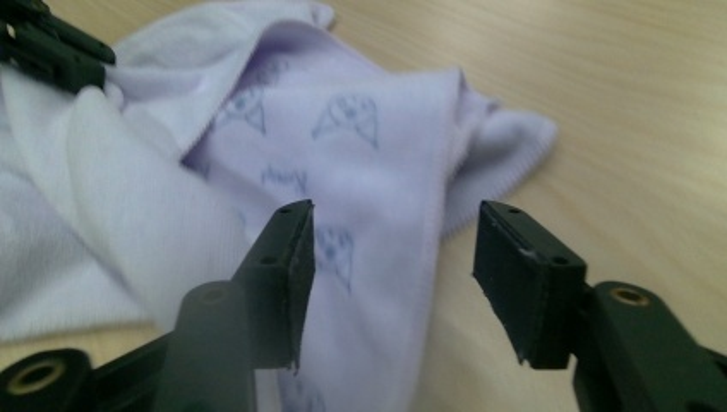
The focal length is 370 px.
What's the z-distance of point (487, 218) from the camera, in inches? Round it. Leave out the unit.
4

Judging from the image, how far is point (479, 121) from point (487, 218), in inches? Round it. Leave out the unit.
5

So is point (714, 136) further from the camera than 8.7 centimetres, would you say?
yep

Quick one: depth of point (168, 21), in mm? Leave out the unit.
305

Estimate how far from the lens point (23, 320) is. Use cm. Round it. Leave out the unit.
19

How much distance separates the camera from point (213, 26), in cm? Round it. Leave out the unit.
29

